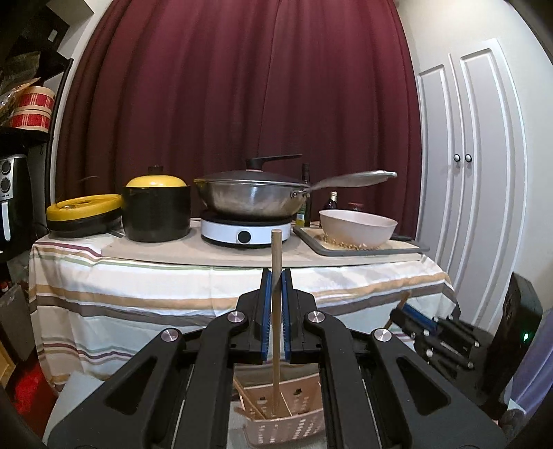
How much more distant from the viewpoint is point x=374, y=199 than point x=184, y=86, in m? Answer in a sentence. Compared with point x=184, y=86, point x=374, y=199 is farther from the lens by 0.258 m.
